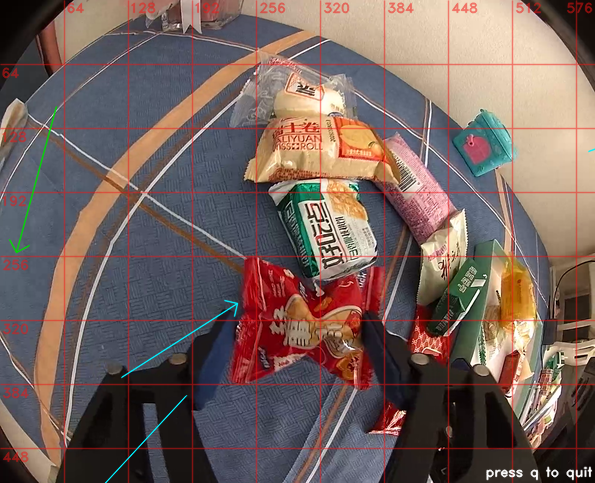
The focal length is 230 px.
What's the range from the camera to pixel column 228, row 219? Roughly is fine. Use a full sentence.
Pixel column 228, row 219 has a depth from the camera of 15 cm.

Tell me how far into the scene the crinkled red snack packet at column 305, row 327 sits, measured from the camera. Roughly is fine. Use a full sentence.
In this image, the depth of the crinkled red snack packet at column 305, row 327 is roughly 11 cm.

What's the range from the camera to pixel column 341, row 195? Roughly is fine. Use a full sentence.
The depth at pixel column 341, row 195 is 15 cm.

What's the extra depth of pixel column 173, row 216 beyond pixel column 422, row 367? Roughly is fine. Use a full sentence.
Taking pixel column 422, row 367 as the reference, pixel column 173, row 216 is farther away by 7 cm.

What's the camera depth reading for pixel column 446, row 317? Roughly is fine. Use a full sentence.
Seen from the camera, pixel column 446, row 317 lies at a depth of 14 cm.

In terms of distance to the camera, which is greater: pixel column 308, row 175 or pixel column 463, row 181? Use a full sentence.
Ranking pixel column 308, row 175 and pixel column 463, row 181 by depth, the farther comes out as pixel column 463, row 181.

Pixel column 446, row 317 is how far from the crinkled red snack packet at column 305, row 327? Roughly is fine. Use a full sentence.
The vector from the crinkled red snack packet at column 305, row 327 to pixel column 446, row 317 has a length of 12 cm.

